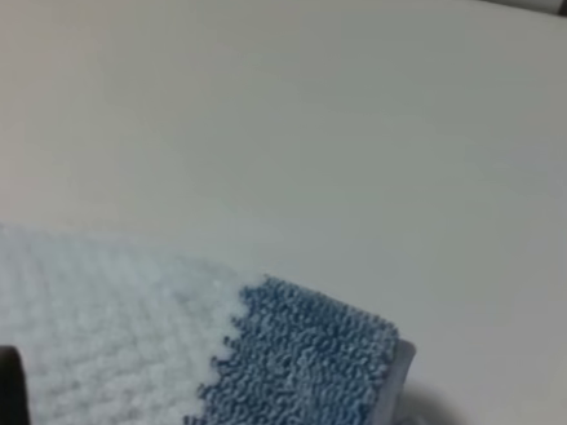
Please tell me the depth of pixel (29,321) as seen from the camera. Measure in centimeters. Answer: 24.1cm
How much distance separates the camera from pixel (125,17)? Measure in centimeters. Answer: 35.0cm
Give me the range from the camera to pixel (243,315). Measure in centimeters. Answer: 24.6cm
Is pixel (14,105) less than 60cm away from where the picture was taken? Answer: yes
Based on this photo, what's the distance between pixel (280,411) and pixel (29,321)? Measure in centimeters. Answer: 8.1cm
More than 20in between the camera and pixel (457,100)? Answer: no
